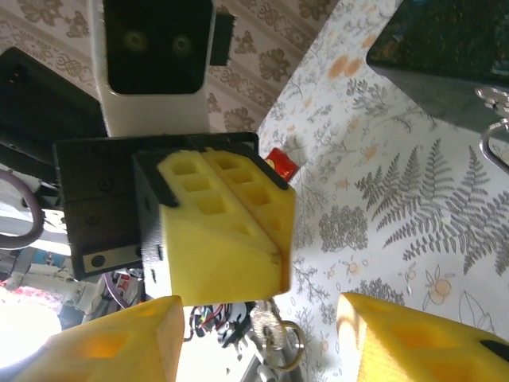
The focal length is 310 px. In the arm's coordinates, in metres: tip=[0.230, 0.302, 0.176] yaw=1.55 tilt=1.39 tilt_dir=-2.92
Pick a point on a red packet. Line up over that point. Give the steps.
Red packet: at (278, 159)
Spot straight below the gripper: (260, 309)
Offset right in the picture ≈ -0.130 m, ignoring height (the point only appears right of the landing spot because of the viewpoint)
Offset up in the picture ≈ 0.332 m
Picture right, in the arm's axes = (cos(yaw), sin(yaw)) = (cos(1.55), sin(1.55)) = (0.021, 1.000)
Picture up, in the arm's axes = (-sin(yaw), cos(yaw)) = (-1.000, 0.021)
Move = offset right · picture right + offset up · picture up = -0.130 · (0.021, 1.000) + 0.332 · (-1.000, 0.021) = (-0.335, -0.123) m
New position = tip + move = (0.230, 0.302) + (-0.335, -0.123) = (-0.105, 0.179) m
Length of the move = √((-0.335)² + (-0.123)²) = 0.357 m
Lined up to begin with (within 0.02 m)? 0.357 ≥ 0.02, so no
